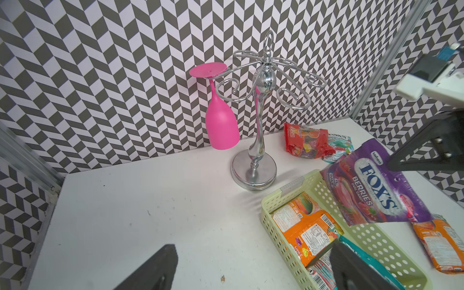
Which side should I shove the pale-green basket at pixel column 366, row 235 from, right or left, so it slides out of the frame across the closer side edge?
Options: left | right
left

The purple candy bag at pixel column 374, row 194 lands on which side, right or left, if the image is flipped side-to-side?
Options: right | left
left

